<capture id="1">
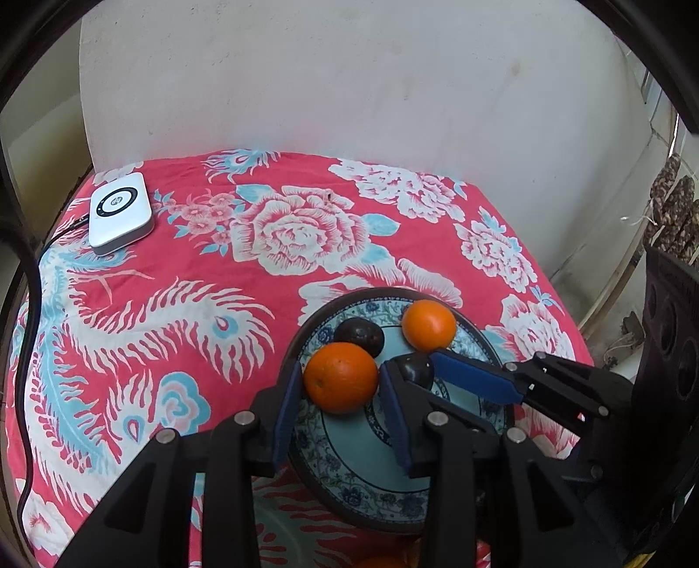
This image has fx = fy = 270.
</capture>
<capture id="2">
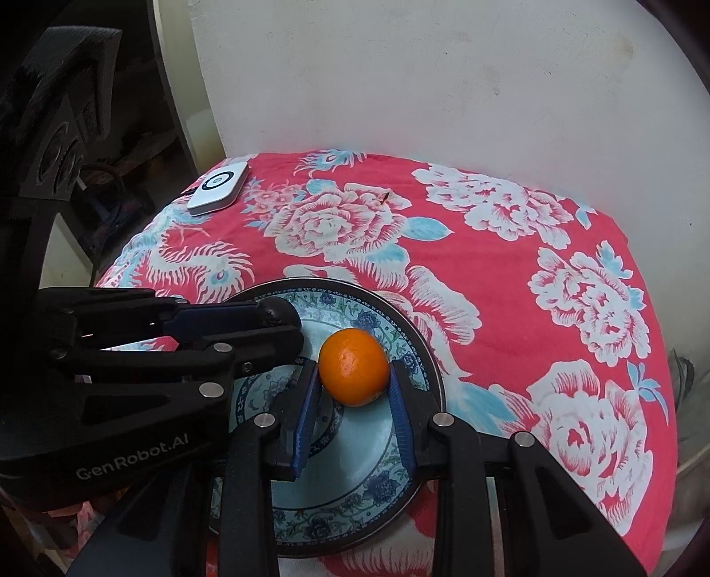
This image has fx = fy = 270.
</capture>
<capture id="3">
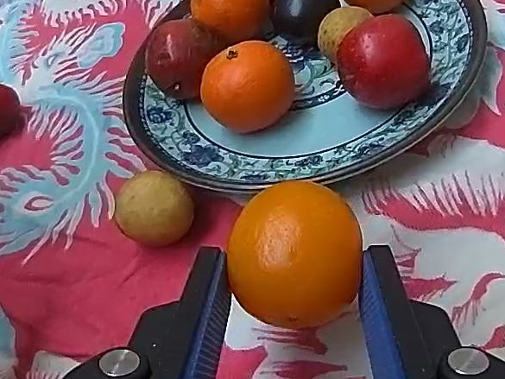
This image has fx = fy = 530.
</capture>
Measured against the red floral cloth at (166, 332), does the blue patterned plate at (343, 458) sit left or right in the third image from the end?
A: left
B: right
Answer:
B
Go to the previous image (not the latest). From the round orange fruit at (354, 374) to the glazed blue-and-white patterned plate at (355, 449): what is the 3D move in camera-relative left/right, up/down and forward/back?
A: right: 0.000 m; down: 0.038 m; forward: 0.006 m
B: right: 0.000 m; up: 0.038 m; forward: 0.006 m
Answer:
A
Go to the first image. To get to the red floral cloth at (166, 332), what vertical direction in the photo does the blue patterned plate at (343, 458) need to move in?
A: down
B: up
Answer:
B
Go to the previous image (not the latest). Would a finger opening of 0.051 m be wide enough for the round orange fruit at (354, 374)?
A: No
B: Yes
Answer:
B
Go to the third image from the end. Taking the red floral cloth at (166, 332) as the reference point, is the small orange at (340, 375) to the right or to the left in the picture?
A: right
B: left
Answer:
A
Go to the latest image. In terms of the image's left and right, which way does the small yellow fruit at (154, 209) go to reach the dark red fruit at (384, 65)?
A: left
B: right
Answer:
B
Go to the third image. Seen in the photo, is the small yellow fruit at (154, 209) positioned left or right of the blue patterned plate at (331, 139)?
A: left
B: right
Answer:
A
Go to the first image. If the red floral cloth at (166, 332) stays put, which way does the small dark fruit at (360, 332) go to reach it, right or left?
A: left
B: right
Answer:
A
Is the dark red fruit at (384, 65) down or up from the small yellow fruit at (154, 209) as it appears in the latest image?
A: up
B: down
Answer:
A
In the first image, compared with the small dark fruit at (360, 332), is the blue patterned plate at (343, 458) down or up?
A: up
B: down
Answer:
B
